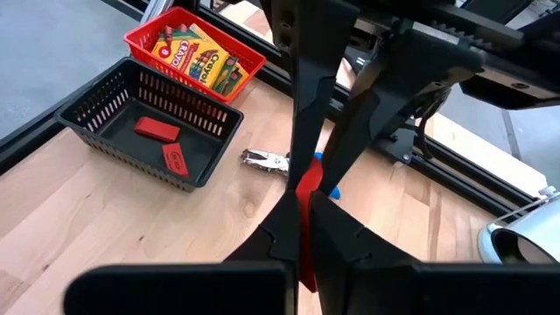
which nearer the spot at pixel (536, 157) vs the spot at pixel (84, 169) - the spot at pixel (84, 169)
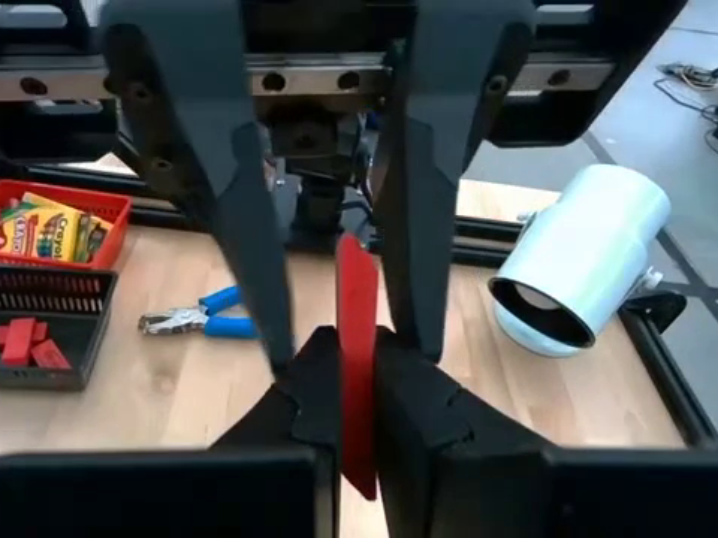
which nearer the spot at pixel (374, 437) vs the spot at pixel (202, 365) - the spot at pixel (374, 437)
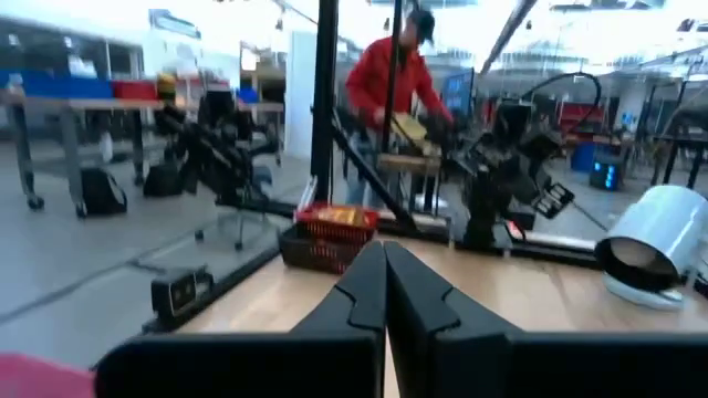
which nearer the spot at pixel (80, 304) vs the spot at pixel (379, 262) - the spot at pixel (379, 262)
